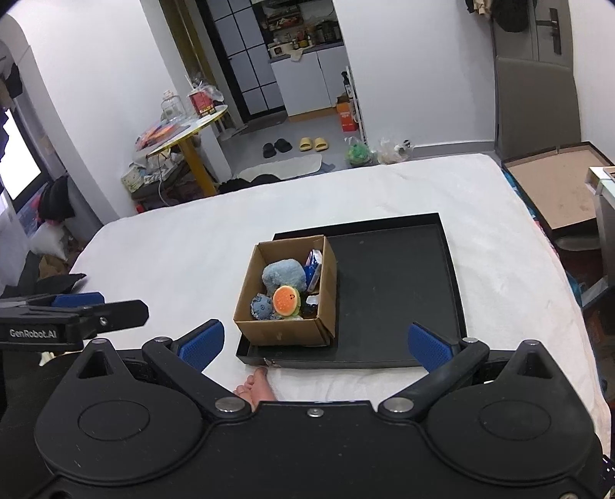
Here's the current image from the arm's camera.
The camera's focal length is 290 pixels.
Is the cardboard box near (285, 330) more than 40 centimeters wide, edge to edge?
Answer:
no
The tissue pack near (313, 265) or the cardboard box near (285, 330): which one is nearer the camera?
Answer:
The cardboard box is closest.
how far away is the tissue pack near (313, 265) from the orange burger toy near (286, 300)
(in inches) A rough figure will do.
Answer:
4 inches or so.
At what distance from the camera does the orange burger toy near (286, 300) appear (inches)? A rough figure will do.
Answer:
Somewhere near 20 inches.
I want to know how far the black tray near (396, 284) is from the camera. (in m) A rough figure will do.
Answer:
Close to 0.55 meters.
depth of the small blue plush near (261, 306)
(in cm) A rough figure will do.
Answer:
The depth is 54 centimeters.
